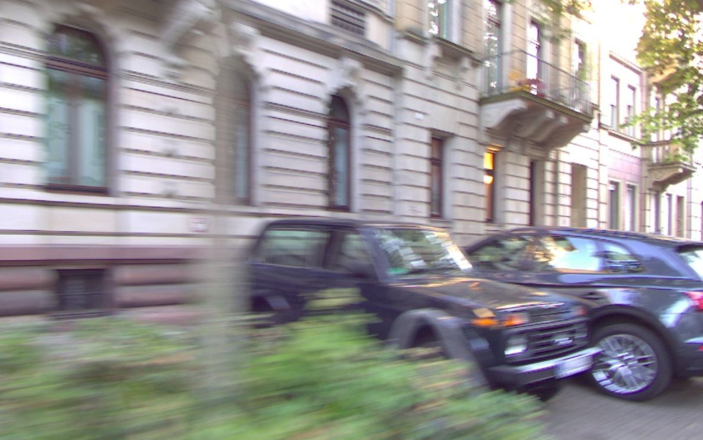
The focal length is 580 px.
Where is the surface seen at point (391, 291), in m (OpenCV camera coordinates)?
(0.32, 0.58, 5.00)

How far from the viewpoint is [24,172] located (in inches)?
268

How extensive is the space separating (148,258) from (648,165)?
21.1 m

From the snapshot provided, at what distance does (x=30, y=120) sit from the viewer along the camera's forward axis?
271 inches

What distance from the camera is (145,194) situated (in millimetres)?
8055

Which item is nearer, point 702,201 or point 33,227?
point 33,227

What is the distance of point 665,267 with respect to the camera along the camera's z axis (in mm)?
5988

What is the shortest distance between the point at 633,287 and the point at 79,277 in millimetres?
6654

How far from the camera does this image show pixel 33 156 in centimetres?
686

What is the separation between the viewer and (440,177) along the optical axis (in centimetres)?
1390

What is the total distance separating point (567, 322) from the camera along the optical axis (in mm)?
5044

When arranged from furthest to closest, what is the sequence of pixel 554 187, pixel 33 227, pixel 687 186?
pixel 687 186, pixel 554 187, pixel 33 227

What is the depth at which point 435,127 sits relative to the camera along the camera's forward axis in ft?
43.8

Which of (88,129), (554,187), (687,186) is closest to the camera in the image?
(88,129)

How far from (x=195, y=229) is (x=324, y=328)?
384 cm

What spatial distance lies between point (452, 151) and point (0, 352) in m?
10.5

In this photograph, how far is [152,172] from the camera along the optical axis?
8.14m

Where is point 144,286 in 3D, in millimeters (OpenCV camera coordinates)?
(-2924, 903, 7924)

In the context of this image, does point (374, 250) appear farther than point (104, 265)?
No

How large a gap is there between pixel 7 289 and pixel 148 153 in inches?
102

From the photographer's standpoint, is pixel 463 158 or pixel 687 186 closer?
pixel 463 158

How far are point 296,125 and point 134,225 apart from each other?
3.55 m

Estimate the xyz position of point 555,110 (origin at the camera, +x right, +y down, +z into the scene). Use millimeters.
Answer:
(5172, -2677, 15857)
